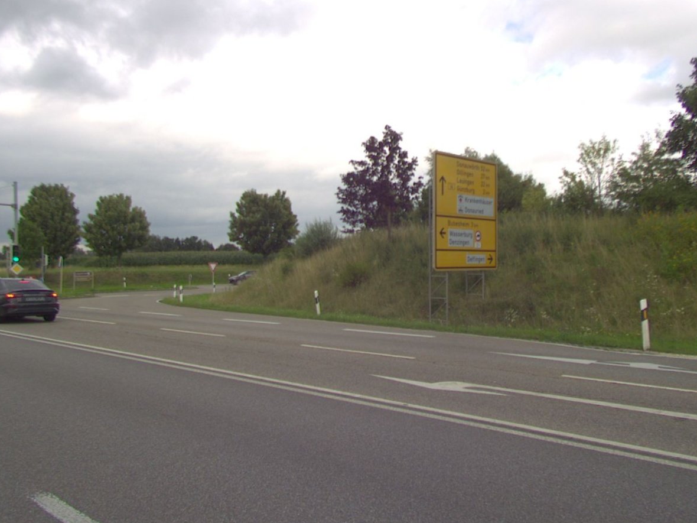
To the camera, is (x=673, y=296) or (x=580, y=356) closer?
(x=580, y=356)

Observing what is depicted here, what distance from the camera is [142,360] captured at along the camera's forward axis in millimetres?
10616

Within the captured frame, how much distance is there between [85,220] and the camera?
240ft

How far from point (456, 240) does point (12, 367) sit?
560 inches

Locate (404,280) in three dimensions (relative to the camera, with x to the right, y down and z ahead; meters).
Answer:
(2.45, 0.80, 25.38)

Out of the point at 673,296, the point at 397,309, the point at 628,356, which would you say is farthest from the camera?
the point at 397,309

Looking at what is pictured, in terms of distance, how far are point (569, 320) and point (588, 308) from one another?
87cm

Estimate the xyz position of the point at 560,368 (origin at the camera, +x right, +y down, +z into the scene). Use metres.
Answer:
(3.53, 1.73, 9.69)

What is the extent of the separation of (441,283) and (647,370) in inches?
576

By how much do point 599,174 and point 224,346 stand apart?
71.9ft

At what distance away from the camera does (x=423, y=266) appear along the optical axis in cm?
2618

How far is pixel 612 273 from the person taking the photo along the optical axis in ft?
62.2

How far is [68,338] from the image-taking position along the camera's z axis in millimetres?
14645

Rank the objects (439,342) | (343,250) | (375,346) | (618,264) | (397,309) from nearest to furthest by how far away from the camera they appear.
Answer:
(375,346) → (439,342) → (618,264) → (397,309) → (343,250)

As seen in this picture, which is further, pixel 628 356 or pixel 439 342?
pixel 439 342

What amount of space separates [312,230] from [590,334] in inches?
972

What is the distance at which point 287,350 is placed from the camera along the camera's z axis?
1214 centimetres

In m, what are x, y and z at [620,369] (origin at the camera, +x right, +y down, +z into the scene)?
(4.46, 1.73, 9.53)

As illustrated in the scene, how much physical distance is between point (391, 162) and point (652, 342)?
1877 centimetres

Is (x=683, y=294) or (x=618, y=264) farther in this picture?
(x=618, y=264)

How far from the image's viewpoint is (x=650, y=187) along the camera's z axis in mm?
26429

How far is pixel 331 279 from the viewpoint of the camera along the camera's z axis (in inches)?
1169

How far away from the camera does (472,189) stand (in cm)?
2087
